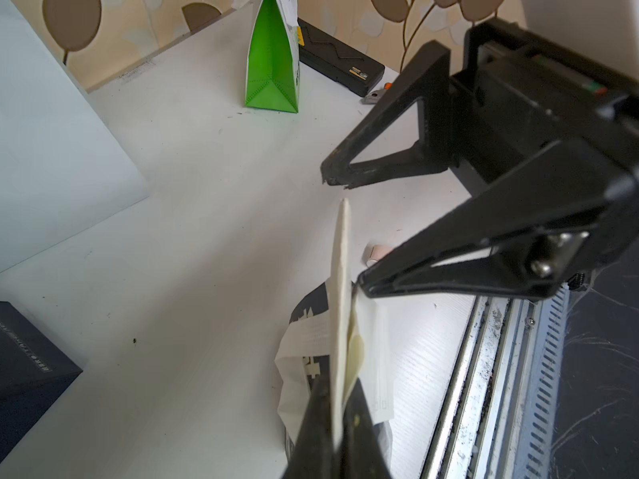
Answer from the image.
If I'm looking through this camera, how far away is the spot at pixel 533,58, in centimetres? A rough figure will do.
11
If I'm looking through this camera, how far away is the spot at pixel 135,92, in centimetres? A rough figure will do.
49
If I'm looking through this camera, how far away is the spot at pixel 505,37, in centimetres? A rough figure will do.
12
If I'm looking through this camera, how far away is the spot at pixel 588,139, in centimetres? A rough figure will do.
8
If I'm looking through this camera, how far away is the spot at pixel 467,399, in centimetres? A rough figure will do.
31
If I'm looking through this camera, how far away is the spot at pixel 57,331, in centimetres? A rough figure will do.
32
